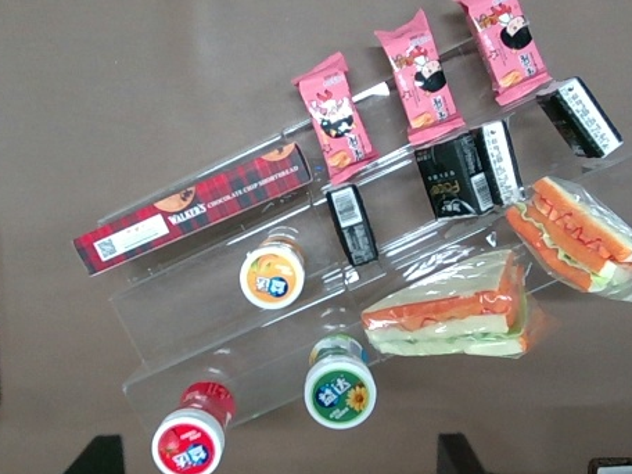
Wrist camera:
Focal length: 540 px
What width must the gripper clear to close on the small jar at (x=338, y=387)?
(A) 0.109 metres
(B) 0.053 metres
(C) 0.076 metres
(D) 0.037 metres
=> (B)
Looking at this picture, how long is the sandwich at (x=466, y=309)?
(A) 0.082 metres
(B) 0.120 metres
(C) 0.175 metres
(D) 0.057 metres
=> (B)
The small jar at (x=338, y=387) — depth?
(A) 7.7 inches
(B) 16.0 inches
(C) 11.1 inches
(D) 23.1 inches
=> (B)
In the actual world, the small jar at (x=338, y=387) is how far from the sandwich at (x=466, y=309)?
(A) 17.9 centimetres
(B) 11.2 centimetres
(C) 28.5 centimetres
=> (B)
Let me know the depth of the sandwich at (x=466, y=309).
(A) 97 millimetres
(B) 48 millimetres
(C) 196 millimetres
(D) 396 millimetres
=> (D)
